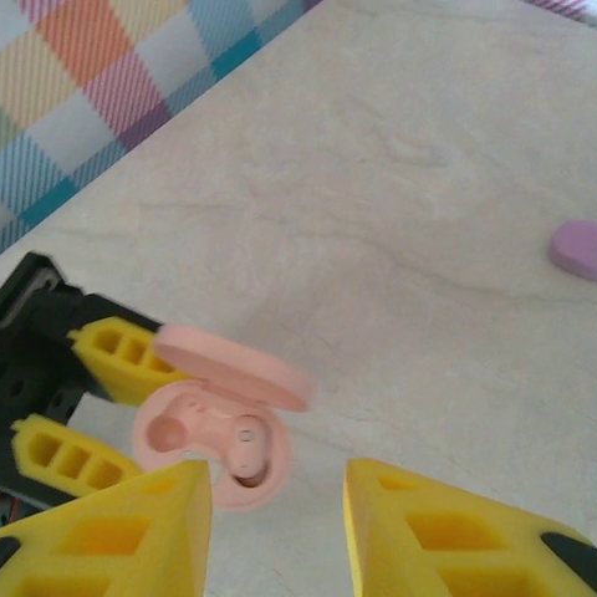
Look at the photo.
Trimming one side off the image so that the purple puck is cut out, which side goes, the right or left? right
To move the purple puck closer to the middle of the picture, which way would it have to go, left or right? left
